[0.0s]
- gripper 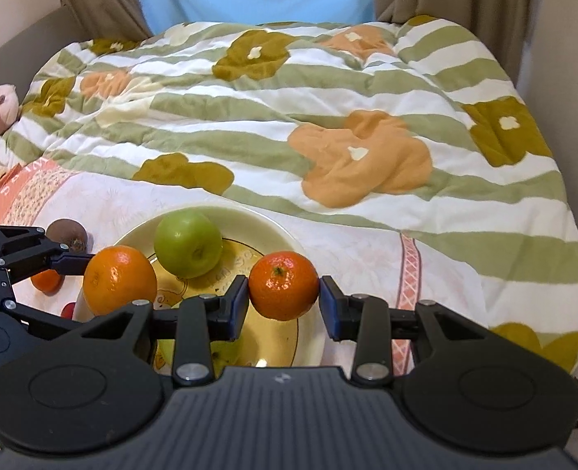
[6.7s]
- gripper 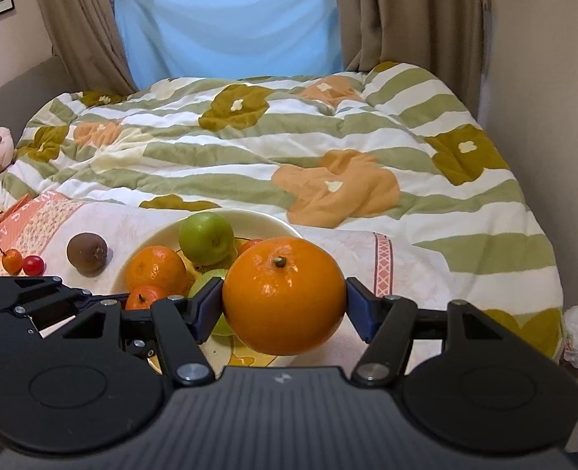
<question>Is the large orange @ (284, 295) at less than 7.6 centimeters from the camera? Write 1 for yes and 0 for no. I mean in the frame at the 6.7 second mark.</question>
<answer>0</answer>
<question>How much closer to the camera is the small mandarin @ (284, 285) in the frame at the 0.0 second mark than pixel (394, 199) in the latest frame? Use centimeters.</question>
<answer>46.8</answer>
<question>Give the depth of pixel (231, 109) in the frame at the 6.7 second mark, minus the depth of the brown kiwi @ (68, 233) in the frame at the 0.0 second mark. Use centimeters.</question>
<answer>64.5</answer>
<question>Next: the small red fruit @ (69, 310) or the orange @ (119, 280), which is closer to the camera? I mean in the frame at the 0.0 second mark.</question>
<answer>orange</answer>
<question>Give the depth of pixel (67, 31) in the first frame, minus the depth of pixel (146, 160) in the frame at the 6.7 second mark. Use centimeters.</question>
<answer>19.4</answer>
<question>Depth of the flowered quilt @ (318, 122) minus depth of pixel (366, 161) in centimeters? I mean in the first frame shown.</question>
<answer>9.2</answer>
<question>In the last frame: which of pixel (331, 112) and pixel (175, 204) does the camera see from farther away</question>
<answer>pixel (331, 112)</answer>
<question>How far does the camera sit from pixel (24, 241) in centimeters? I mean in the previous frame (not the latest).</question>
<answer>16.0</answer>
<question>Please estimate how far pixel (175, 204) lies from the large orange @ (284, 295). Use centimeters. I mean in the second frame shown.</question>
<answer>62.6</answer>
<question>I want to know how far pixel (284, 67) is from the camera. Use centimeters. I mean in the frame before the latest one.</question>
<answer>67.5</answer>
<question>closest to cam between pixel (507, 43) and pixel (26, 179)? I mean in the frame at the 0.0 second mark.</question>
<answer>pixel (26, 179)</answer>
